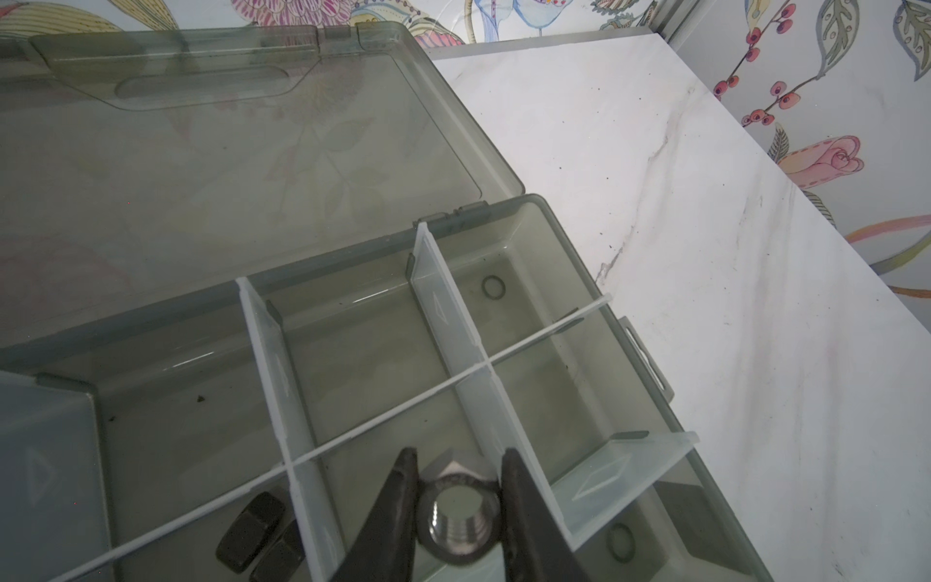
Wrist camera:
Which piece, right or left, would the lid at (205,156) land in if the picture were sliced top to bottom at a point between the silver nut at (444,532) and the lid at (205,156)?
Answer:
Left.
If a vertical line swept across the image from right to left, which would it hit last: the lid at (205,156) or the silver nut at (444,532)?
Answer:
The lid.
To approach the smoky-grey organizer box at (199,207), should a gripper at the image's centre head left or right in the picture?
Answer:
Left.
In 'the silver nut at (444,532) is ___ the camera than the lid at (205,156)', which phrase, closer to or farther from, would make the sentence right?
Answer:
Closer to.
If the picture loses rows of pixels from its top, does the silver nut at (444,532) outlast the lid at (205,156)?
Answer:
Yes.
